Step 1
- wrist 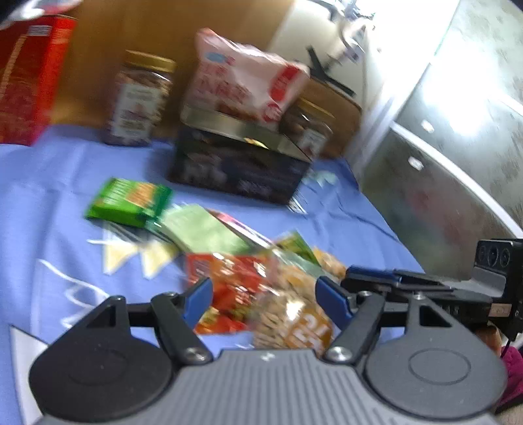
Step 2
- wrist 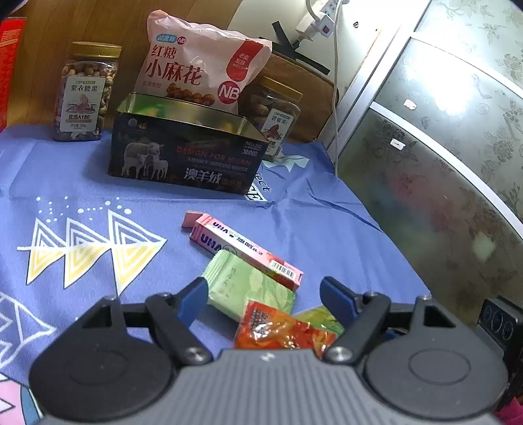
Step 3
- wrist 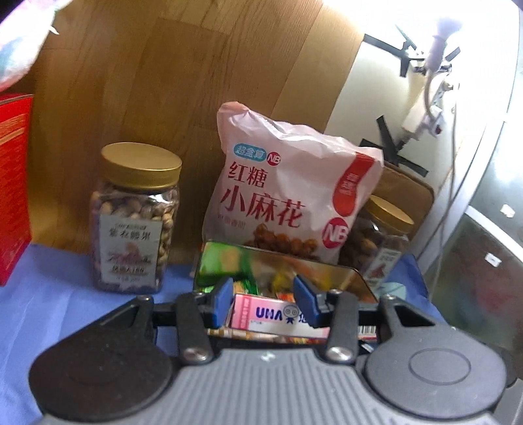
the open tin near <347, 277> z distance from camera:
12.5 in
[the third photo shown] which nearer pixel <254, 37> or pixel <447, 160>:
pixel <254, 37>
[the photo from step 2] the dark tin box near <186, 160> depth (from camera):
11.2 in
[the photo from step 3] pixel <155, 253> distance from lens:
9.4 in
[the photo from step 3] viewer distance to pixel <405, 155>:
16.1 in
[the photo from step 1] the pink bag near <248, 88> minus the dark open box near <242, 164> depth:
2.7 in
